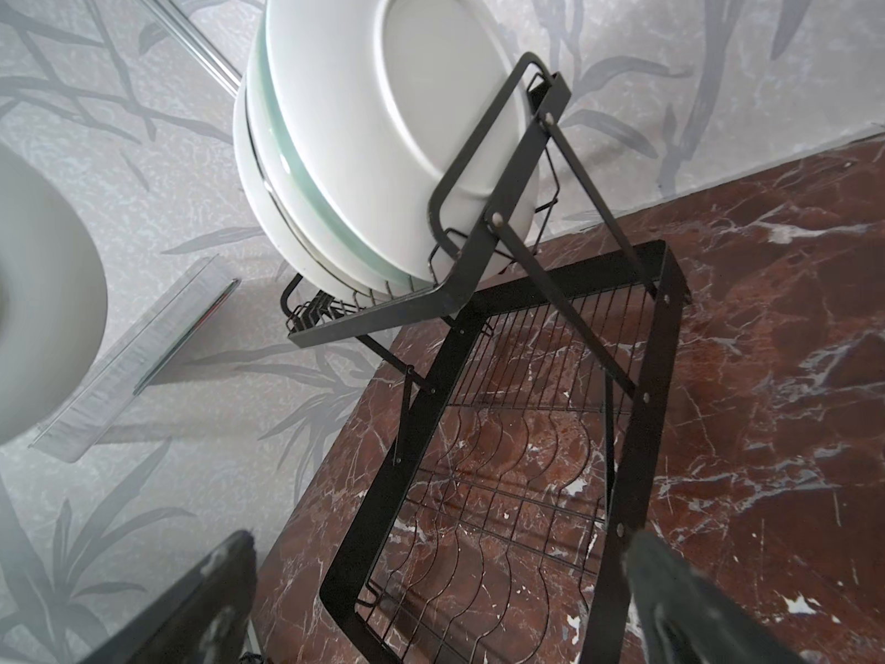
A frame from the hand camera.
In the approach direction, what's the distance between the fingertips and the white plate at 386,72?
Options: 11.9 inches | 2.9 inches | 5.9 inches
5.9 inches

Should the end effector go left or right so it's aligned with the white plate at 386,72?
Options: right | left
left

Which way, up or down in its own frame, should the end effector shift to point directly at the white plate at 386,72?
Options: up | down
up

